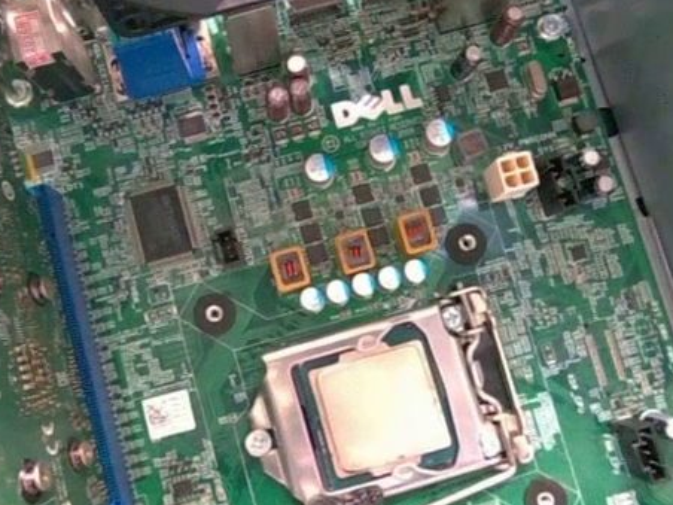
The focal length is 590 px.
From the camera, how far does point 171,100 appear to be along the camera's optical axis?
0.572 feet

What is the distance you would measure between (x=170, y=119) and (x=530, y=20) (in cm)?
11.2

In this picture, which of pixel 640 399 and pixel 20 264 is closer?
pixel 20 264

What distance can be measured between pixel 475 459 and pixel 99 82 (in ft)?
0.50

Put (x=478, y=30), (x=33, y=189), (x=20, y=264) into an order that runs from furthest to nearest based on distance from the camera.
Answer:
(x=478, y=30) → (x=33, y=189) → (x=20, y=264)

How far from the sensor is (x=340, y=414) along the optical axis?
15.7cm

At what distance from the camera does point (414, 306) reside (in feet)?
0.55

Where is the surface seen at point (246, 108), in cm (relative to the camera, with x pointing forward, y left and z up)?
(17.5, 2.7, 4.3)

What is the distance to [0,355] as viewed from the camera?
0.378ft

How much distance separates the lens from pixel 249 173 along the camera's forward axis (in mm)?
172

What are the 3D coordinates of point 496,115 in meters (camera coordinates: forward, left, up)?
(0.178, -0.047, 0.040)

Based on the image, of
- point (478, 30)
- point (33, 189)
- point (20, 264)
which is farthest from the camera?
point (478, 30)

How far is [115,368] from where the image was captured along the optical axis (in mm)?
162

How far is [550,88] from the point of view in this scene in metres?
0.18

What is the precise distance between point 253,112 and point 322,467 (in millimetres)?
103

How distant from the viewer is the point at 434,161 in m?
0.17

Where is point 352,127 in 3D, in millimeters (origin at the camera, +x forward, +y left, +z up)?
(176, -4, 37)

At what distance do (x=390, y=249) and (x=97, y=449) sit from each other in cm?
9.6

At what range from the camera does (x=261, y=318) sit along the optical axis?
0.546 feet

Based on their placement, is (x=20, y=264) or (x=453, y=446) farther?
(x=453, y=446)

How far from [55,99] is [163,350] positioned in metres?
0.08

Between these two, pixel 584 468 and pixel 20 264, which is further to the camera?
pixel 584 468

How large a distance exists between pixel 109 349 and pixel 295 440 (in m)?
0.06
